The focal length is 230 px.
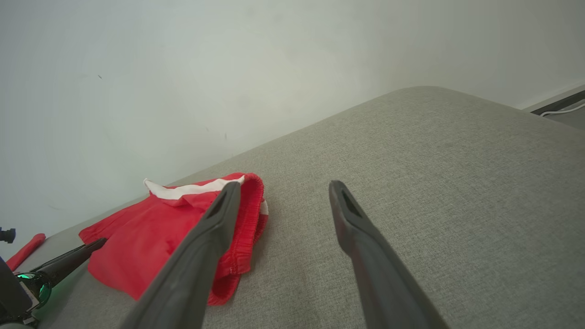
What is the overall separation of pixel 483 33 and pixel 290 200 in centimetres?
63.1

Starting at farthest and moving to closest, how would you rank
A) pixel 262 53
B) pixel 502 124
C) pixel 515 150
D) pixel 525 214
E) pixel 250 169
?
pixel 262 53
pixel 250 169
pixel 502 124
pixel 515 150
pixel 525 214

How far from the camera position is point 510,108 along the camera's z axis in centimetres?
26.3

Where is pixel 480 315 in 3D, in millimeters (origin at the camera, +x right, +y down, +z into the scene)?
(108, 87, 122)

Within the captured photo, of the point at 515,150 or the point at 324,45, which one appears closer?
the point at 515,150

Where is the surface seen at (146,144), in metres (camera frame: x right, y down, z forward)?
(-0.364, -0.047, 0.557)

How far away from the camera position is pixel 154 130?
54.5 centimetres

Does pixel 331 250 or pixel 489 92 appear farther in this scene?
pixel 489 92

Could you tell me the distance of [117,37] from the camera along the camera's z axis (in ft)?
1.47

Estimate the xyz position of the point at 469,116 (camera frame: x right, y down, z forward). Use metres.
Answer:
(0.222, -0.058, 0.274)

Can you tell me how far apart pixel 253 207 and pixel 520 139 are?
268 millimetres

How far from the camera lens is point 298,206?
24.2cm

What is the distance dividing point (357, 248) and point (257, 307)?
135 mm

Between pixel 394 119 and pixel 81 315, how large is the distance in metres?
0.45

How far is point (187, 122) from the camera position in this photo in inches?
21.44

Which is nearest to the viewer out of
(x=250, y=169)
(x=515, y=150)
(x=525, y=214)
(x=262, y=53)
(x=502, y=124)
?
(x=525, y=214)

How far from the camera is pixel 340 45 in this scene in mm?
500

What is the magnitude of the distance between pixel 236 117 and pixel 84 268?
0.39 m

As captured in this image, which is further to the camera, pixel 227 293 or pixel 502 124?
pixel 502 124

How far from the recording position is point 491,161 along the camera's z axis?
0.20m

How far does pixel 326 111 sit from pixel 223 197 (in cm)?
50.9

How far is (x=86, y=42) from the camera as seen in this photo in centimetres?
44.4

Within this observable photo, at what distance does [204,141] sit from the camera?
0.57 m
